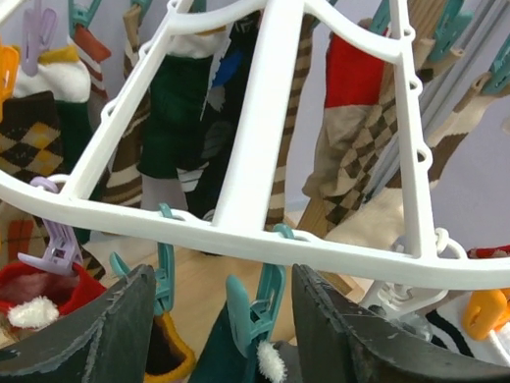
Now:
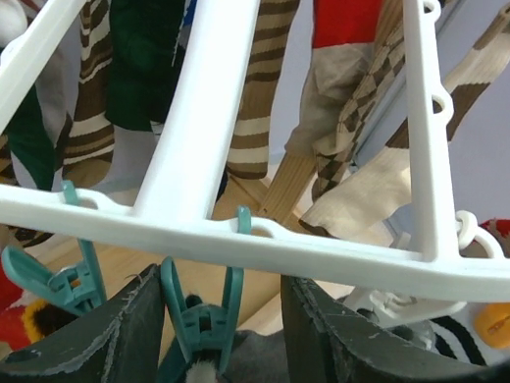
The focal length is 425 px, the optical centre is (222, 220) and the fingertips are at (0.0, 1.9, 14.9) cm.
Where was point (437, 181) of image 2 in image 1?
[417, 204]
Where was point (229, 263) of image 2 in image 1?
[278, 261]
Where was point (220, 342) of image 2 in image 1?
[269, 326]
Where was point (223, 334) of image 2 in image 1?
[269, 320]
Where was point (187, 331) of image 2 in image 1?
[249, 321]
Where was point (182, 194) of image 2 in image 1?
[245, 212]
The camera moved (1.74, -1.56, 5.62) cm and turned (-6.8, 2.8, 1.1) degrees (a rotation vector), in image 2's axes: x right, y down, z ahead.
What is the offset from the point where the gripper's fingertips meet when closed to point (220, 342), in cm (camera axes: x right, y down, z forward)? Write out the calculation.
Same point in image 1: (269, 326)
Lens distortion: small
With the camera's turn undone = (269, 326) rotated by (6.8, -2.8, -1.1) degrees = (249, 273)
Parallax in y = 273 - 342 = -69 px
Pixels from centre = 273 - 220 = 53 px
Depth = (focal length * move down - pixels from centre * move ahead) / parallax = (425 * (-1.56) - 53 * 5.62) / (-69) = (-663 - 297.86) / (-69) = -960.86 / (-69) = 13.9 cm
Right of the camera = (x - centre x) * depth / focal length = (220 - 222) * 13.9 / 425 = -0.1 cm
Down from the camera = (y - centre y) * depth / focal length = (342 - 220) * 13.9 / 425 = 4.0 cm
Offset = (right, down, depth) - fingertips = (-0.1, 4.0, 13.9) - (0.0, 1.9, 14.9) = (-0.1, 2.1, -1.0) cm
If I closed now, would that point be between the fingertips? yes
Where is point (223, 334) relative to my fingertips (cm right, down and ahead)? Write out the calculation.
Same point in image 1: (269, 320)
Lens distortion: small
With the camera's turn undone = (269, 320) rotated by (6.8, -2.8, -1.1) degrees = (249, 267)
Parallax in y = 267 - 334 = -67 px
Pixels from centre = 267 - 220 = 47 px
Depth = (focal length * move down - pixels from centre * move ahead) / parallax = (425 * (-1.56) - 47 * 5.62) / (-67) = (-663 - 264.14) / (-67) = -927.14 / (-67) = 13.8 cm
Right of the camera = (x - centre x) * depth / focal length = (223 - 222) * 13.8 / 425 = 0.0 cm
Down from the camera = (y - centre y) * depth / focal length = (334 - 220) * 13.8 / 425 = 3.7 cm
Offset = (right, down, depth) - fingertips = (0.0, 3.7, 13.8) - (0.0, 1.9, 14.9) = (0.0, 1.8, -1.1) cm
If I closed now, would that point be between the fingertips? yes
